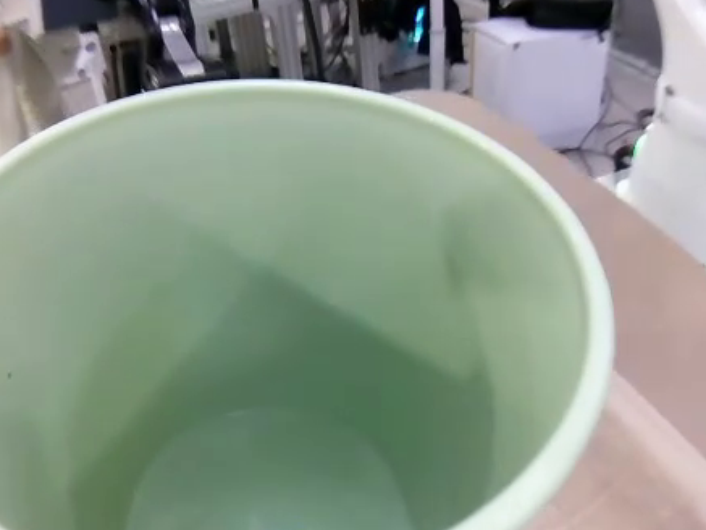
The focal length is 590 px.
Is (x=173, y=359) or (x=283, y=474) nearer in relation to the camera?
(x=173, y=359)

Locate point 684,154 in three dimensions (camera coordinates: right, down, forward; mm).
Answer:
(305, -107, 478)

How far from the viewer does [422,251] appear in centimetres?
11.5

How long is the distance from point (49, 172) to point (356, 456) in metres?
0.10

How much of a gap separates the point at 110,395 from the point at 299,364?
0.04 metres

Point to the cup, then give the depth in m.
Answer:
[251,404], 0.143 m

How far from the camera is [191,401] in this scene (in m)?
0.14

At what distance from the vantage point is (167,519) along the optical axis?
0.14m

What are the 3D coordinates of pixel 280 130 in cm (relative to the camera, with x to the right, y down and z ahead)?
(-1.4, -2.7, 11.3)

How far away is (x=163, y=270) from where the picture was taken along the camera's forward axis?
118mm

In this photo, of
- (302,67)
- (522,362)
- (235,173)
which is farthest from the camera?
(302,67)

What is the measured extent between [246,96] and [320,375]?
6.8 centimetres

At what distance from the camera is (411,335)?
12.4cm

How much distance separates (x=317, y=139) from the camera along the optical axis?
0.11m

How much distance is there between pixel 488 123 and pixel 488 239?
41.3 centimetres

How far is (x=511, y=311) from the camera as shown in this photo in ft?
0.33

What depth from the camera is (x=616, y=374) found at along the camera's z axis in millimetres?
281

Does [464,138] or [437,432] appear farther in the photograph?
[437,432]
